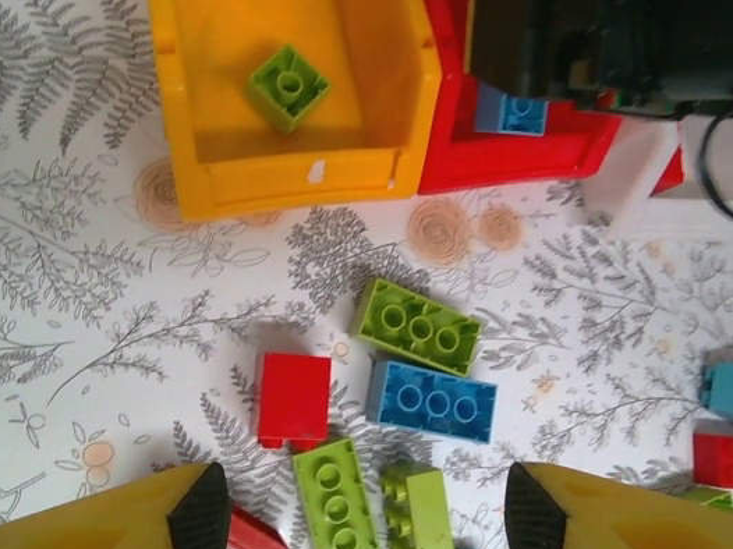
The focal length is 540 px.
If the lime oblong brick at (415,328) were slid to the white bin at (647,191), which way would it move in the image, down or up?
Up.
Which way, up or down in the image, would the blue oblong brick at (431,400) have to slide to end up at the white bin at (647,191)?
Up.
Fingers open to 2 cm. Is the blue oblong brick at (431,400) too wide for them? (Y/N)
Y.
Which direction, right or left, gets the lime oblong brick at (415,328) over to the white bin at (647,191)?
Right.
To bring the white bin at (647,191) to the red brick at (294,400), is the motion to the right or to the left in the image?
Left.
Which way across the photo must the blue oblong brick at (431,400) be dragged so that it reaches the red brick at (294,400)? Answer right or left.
Left.
